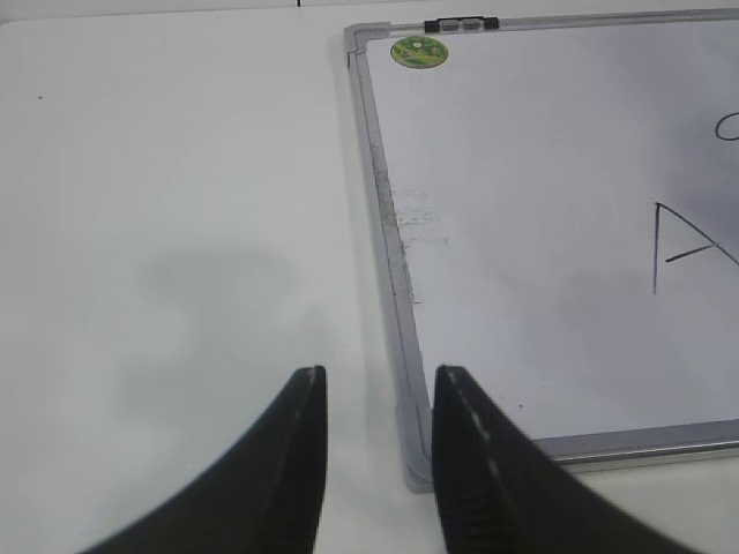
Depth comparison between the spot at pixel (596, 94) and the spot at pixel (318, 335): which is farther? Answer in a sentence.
Seen from the camera, of the spot at pixel (596, 94) and the spot at pixel (318, 335) the further one is the spot at pixel (596, 94).
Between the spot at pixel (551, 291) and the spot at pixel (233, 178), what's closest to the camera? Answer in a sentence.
Of the spot at pixel (551, 291) and the spot at pixel (233, 178), the shallower in depth is the spot at pixel (551, 291).
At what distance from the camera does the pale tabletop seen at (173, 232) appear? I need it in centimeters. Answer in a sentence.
Measured from the camera, the pale tabletop seen at (173, 232) is 41.3 cm away.
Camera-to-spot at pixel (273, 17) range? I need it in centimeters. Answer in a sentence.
The range from the camera to the spot at pixel (273, 17) is 59.6 cm.
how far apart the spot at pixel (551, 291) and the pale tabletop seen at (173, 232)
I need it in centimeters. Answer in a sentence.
The estimated distance from the pale tabletop seen at (173, 232) to the spot at pixel (551, 291) is 26.7 cm.
